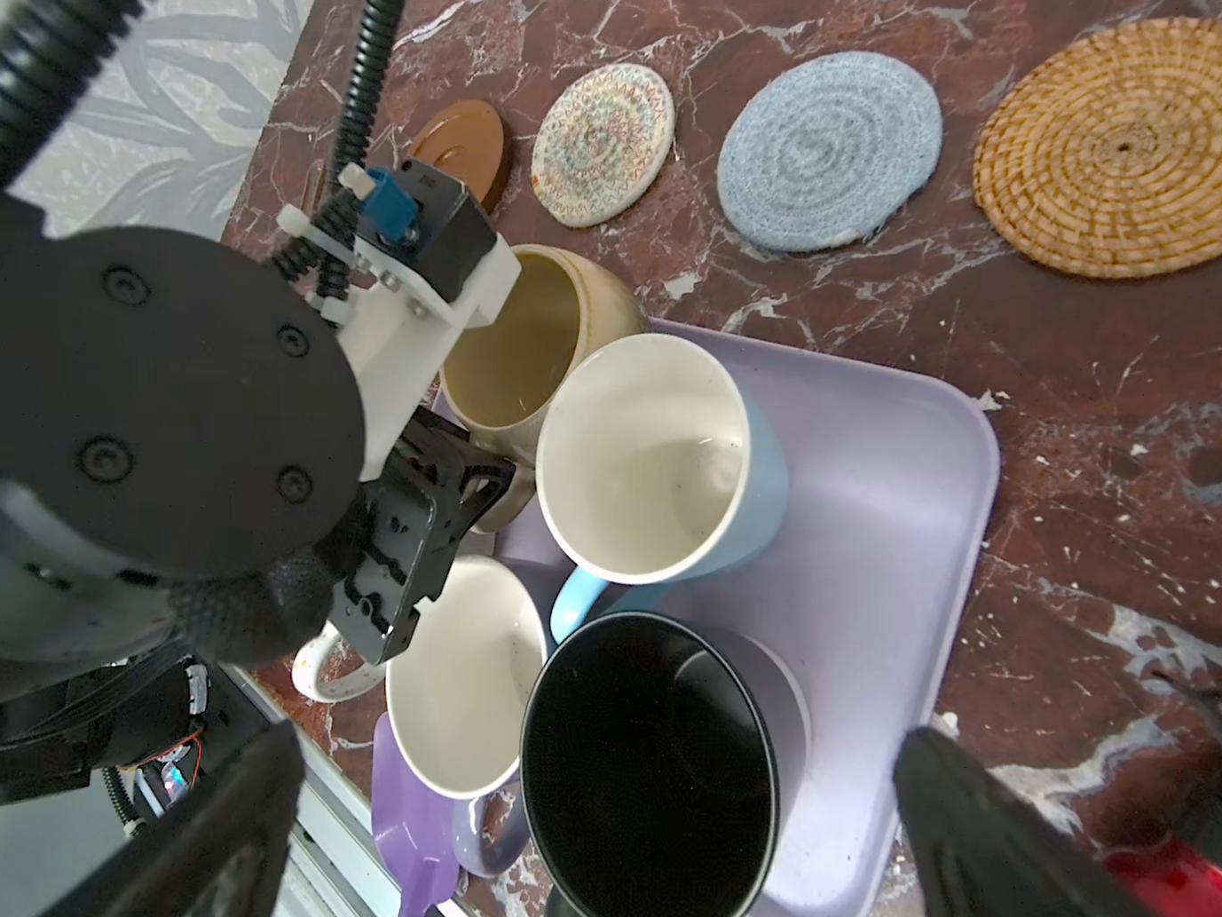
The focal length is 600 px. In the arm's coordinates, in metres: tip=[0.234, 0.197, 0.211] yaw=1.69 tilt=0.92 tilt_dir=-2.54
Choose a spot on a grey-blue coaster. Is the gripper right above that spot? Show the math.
Grey-blue coaster: pixel (833, 145)
Where the gripper would land: (759, 688)
Offset right in the picture ≈ 0.035 m
Offset up in the picture ≈ 0.233 m
Picture right, in the arm's axes = (cos(yaw), sin(yaw)) = (cos(1.69), sin(1.69)) = (-0.119, 0.993)
Picture up, in the arm's axes = (-sin(yaw), cos(yaw)) = (-0.993, -0.119)
Move = offset right × picture right + offset up × picture up = 0.035 × (-0.119, 0.993) + 0.233 × (-0.993, -0.119) = (-0.236, 0.007) m
New position = tip + move = (0.234, 0.197) + (-0.236, 0.007) = (-0.002, 0.204) m
Length of the move = √((-0.236)² + 0.007²) = 0.236 m
Lined up (within 0.02 m)? 0.236 ≥ 0.02, so no
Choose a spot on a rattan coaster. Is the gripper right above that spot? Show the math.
Rattan coaster: pixel (1153, 145)
Where the gripper would land: (759, 688)
Offset right in the picture ≈ 0.149 m
Offset up in the picture ≈ 0.186 m
Picture right, in the arm's axes = (cos(yaw), sin(yaw)) = (cos(1.69), sin(1.69)) = (-0.119, 0.993)
Picture up, in the arm's axes = (-sin(yaw), cos(yaw)) = (-0.993, -0.119)
Move = offset right × picture right + offset up × picture up = 0.149 × (-0.119, 0.993) + 0.186 × (-0.993, -0.119) = (-0.202, 0.126) m
New position = tip + move = (0.234, 0.197) + (-0.202, 0.126) = (0.032, 0.323) m
Length of the move = √((-0.202)² + 0.126²) = 0.238 m
Lined up (within 0.02 m)? 0.238 ≥ 0.02, so no
